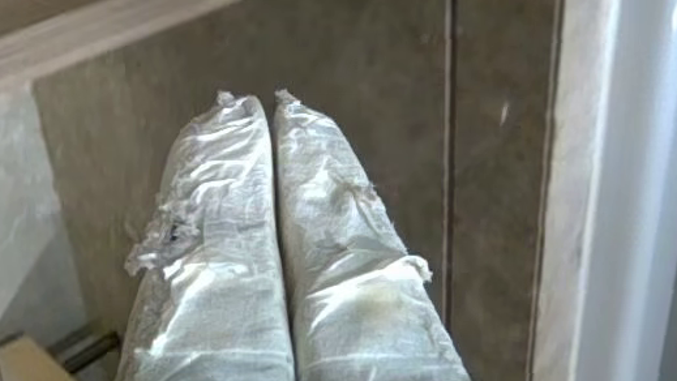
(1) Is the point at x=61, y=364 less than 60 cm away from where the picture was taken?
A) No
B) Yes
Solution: A)
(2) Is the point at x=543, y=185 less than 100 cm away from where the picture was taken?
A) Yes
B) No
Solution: A)
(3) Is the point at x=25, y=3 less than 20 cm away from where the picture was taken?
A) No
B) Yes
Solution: A)
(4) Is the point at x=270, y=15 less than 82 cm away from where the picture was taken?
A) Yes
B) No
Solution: A)
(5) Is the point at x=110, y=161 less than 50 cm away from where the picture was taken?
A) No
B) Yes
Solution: A)
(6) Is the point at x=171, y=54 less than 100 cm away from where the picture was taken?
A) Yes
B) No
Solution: A)
